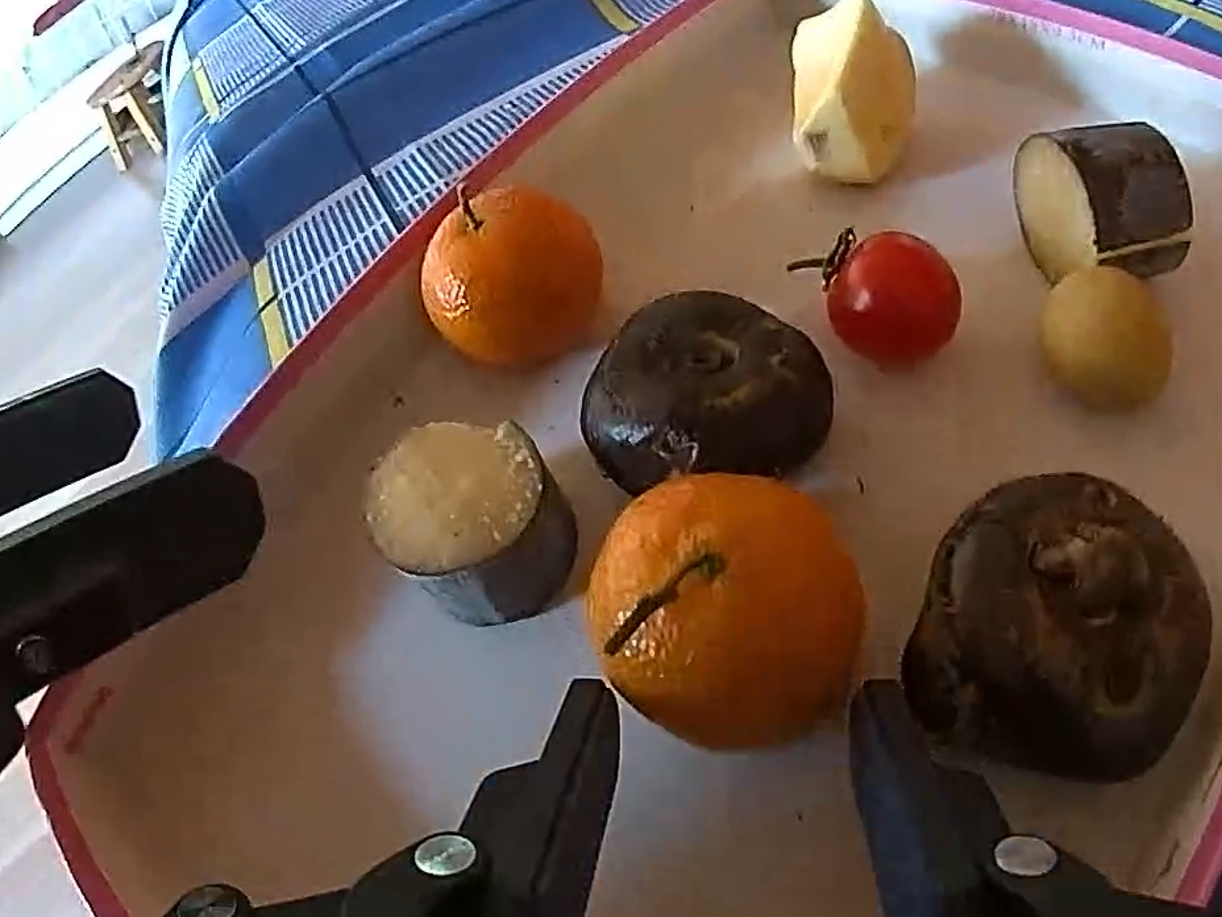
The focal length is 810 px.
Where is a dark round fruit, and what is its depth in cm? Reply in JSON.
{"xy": [703, 390], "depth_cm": 13.4}
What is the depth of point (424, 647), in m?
0.147
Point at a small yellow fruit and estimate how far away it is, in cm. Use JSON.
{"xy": [1105, 337], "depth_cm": 13.5}
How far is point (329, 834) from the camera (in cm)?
13.0
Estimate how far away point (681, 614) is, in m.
0.105
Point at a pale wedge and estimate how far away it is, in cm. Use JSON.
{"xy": [855, 94], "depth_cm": 16.8}
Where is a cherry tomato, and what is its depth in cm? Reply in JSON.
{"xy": [894, 298], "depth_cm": 14.6}
